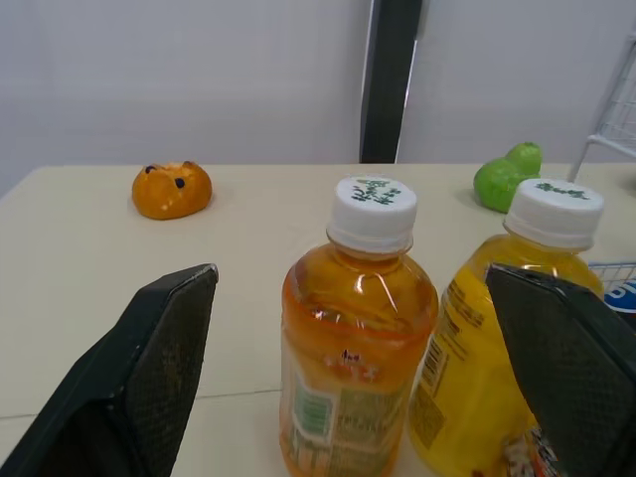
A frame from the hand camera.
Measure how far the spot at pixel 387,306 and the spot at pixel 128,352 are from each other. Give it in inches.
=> Straight line: 3.9 inches.
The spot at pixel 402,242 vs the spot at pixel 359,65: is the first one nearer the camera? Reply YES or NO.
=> YES.
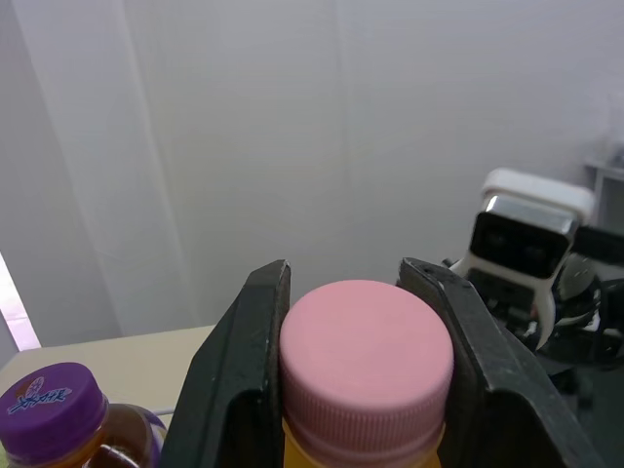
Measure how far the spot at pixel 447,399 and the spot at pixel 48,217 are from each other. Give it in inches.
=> Straight line: 35.1 inches.
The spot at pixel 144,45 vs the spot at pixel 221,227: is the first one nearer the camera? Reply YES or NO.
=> YES.
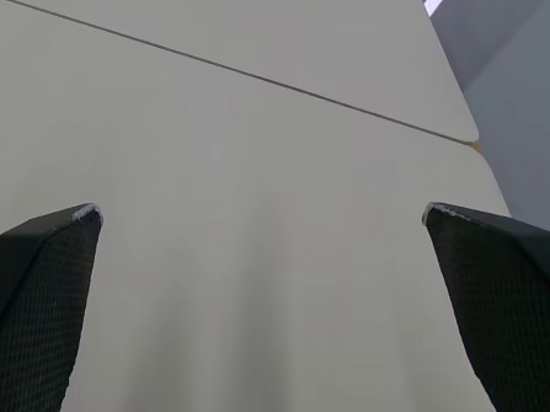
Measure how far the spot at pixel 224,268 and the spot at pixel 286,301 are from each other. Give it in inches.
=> Straight line: 1.0 inches.
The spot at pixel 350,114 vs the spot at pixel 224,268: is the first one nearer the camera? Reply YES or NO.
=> NO.
